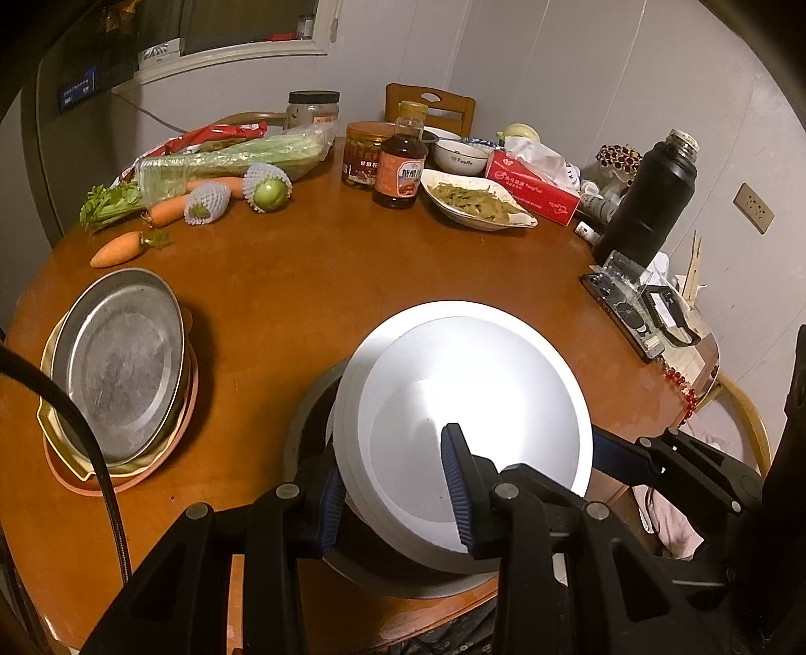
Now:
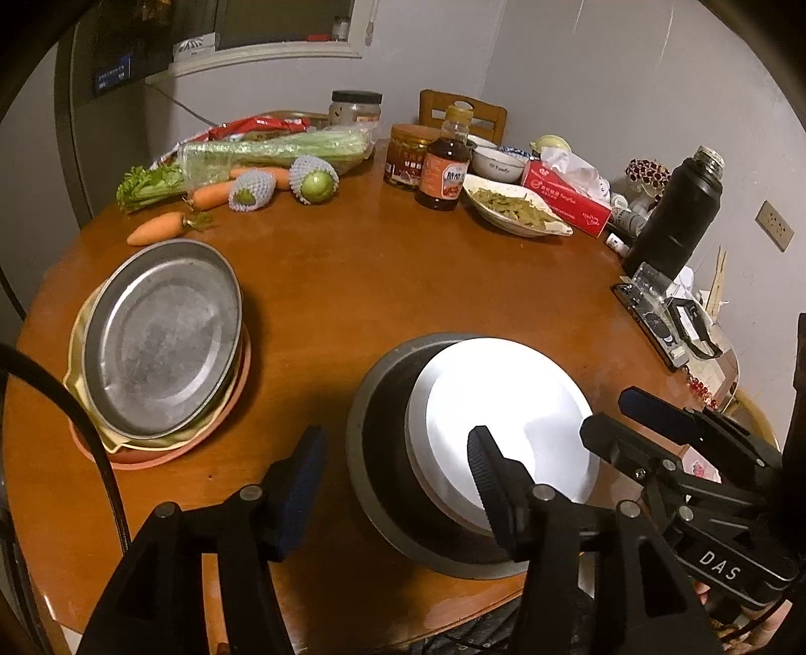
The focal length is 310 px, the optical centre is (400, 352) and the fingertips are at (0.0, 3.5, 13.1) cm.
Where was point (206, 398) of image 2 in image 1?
[160, 423]
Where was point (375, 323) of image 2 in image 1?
[323, 337]
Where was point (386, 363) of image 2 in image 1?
[327, 378]
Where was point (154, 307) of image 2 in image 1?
[111, 336]
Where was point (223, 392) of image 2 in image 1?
[175, 416]
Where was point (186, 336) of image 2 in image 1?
[140, 364]
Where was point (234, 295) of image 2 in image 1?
[179, 321]
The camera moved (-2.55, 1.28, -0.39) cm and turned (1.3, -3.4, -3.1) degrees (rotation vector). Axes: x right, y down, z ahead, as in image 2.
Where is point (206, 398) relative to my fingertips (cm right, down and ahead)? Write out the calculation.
Same point in image 1: (160, 423)
Lens distortion: too large to triangulate
Estimated depth ~ 14.5 cm
Right of the camera ~ -10.7 cm
Down from the camera ~ 2.5 cm
Offset = (right, down, depth) - fingertips = (-10.7, 2.5, 14.5) - (0.0, 3.5, 13.1) = (-10.7, -1.0, 1.4) cm
Is that point where the fingertips would close? no
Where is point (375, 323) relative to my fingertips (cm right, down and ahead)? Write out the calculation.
Same point in image 1: (323, 337)
Lens distortion: small
With the camera's turn undone = (323, 337) rotated by (-1.3, 3.4, 3.1) degrees = (343, 341)
Shift in x = 343 - 375 = -32 px
Pixels from centre = 343 - 400 = -57 px
Depth = (focal length * move right - pixels from centre * move ahead) / shift = (310 * (-2.55) - (-57) * (-0.39)) / (-32) = (-790.5 - 22.23) / (-32) = -812.73 / (-32) = 25.4 cm
Right of the camera = (x - centre x) * depth / focal length = (375 - 400) * 25.4 / 310 = -2.0 cm
Down from the camera = (y - centre y) * depth / focal length = (323 - 352) * 25.4 / 310 = -2.4 cm
Offset = (right, down, depth) - fingertips = (-2.0, -2.4, 25.4) - (0.0, 3.5, 13.1) = (-2.0, -5.9, 12.3) cm
Is that point where the fingertips would close? no
